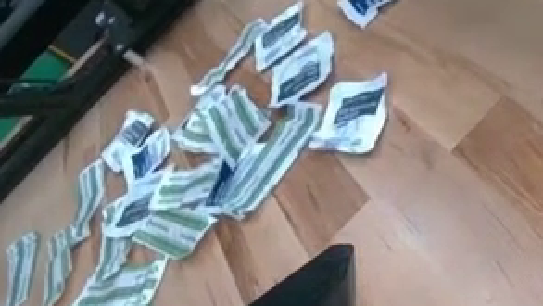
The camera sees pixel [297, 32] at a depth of 18 in.
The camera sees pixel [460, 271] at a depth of 9 in.
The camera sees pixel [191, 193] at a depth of 17 in.
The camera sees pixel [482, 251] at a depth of 9 in.
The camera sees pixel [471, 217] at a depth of 10 in.
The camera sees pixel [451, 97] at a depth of 12 in.
